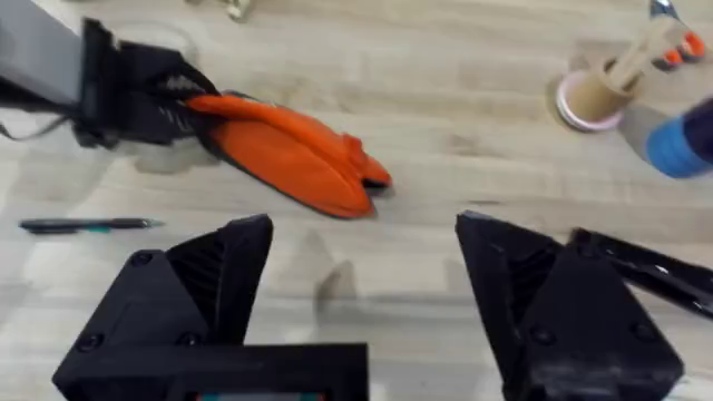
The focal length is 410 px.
Prompt: I'd like the distance from the camera to the surface at (661, 266). (Unit: cm)
Response: 43

Prompt: what is distance of the surface at (429, 257) to the camera
(Unit: cm)
Response: 46

Prompt: Is the camera closer to the surface at (172, 182) than to the surface at (319, 169)? (Y/N)
Response: N

Prompt: From where this photo was taken, how far away is the surface at (381, 274) in cm?
Response: 45

